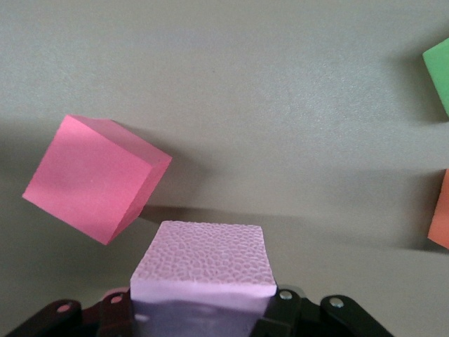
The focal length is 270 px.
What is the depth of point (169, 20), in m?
0.204
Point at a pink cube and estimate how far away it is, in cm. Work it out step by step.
Location: (204, 269)
Edges: (131, 279), (273, 279)
Span in the image = 273 - 131 = 142 px
Physical span ≈ 6.4 cm
Depth = focal length · physical span / span in the image = 270 · 6.4 / 142 = 12.2 cm
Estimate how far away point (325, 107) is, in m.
0.214
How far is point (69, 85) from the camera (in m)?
0.211
